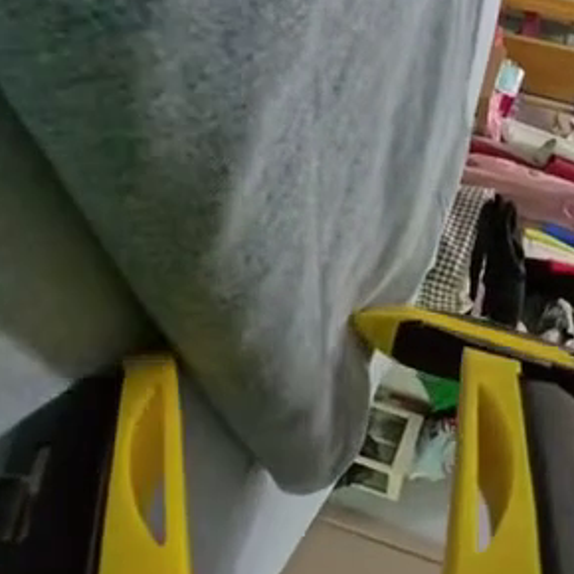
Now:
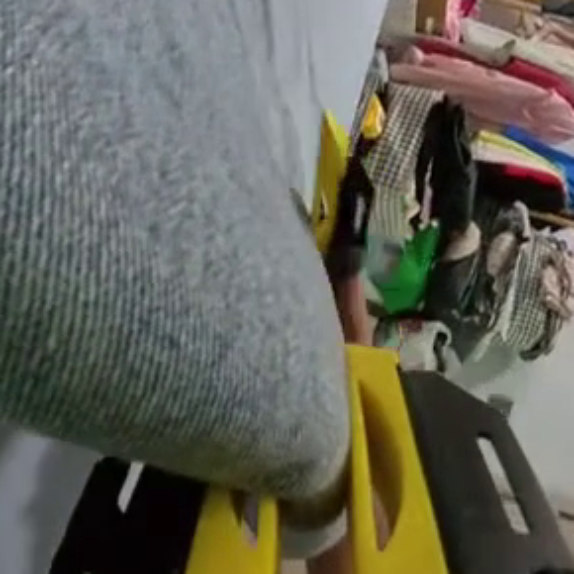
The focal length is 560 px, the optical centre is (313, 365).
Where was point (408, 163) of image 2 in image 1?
[463, 260]
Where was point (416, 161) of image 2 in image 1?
[470, 258]
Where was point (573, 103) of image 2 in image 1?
out of view
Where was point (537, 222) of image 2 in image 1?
out of view
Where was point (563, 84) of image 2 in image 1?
out of view
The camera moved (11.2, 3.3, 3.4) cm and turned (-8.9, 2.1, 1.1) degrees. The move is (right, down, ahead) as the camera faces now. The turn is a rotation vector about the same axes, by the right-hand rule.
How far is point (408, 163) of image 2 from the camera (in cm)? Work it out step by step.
In image 1: (463, 260)
Lens distortion: too large to triangulate
Estimated depth ~ 141.3 cm
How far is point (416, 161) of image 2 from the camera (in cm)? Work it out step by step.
In image 1: (470, 258)
Lens distortion: too large to triangulate
Estimated depth ~ 143.8 cm
